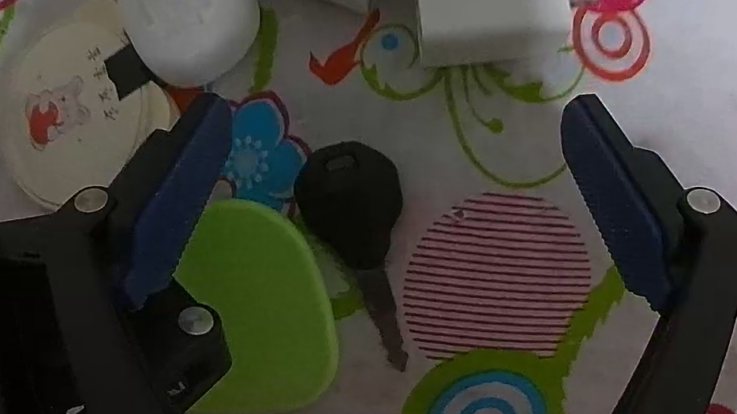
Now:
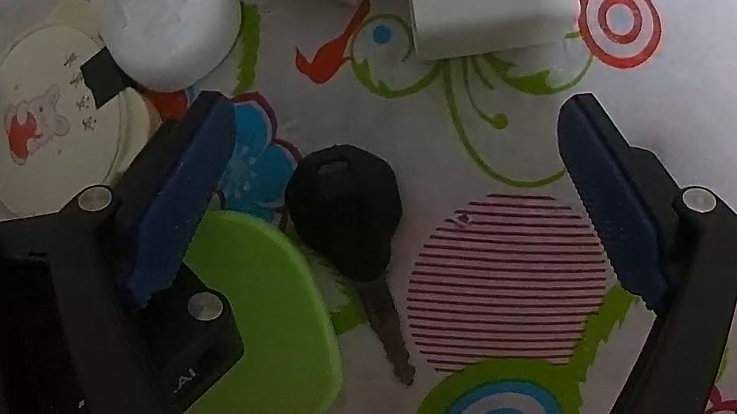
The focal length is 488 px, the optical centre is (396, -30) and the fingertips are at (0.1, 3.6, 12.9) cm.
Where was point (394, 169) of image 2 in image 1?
[396, 167]
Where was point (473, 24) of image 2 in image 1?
[473, 35]
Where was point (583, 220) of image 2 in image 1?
[570, 220]
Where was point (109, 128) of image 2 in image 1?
[129, 119]
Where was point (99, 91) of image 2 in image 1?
[121, 84]
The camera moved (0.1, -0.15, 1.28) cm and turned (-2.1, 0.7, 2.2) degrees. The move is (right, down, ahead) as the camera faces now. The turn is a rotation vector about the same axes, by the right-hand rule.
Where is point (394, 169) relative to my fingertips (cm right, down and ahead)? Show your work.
Same point in image 1: (396, 167)
Lens distortion: small
With the camera's turn undone = (396, 167) rotated by (2.1, -0.7, -2.2) degrees = (397, 146)
Parallax in y = 146 − 169 = -23 px
Pixels from centre = 146 − (-30) = 176 px
Depth = (focal length × move down − pixels from centre × move ahead) / parallax = (488 × (-0.15) − 176 × 1.28) / (-23) = (-73.2 − 225.28) / (-23) = -298.48 / (-23) = 13.0 cm
Right of the camera ≈ -0.1 cm
Down from the camera ≈ 5.6 cm
Offset = (right, down, depth) − fingertips = (-0.1, 5.6, 13.0) − (0.1, 3.6, 12.9) = (-0.2, 2.0, 0.1) cm
Between the fingers? no
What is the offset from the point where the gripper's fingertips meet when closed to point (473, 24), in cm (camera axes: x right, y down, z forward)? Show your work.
Same point in image 1: (473, 35)
Lens distortion: small
With the camera's turn undone = (473, 35) rotated by (2.1, -0.7, -2.2) degrees = (469, 14)
Parallax in y = 14 − 24 = -10 px
Pixels from centre = 14 − (-30) = 44 px
Depth = (focal length × move down − pixels from centre × move ahead) / parallax = (488 × (-0.15) − 44 × 1.28) / (-10) = (-73.2 − 56.32) / (-10) = -129.52 / (-10) = 13.0 cm
Right of the camera = (x − centre x) × depth / focal length = (473 − 396) × 13.0 / 488 = 2.1 cm
Down from the camera = (y − centre y) × depth / focal length = (24 − (-30)) × 13.0 / 488 = 1.4 cm
Offset = (right, down, depth) − fingertips = (2.1, 1.4, 13.0) − (0.1, 3.6, 12.9) = (2.0, -2.2, 0.1) cm
Between the fingers? no
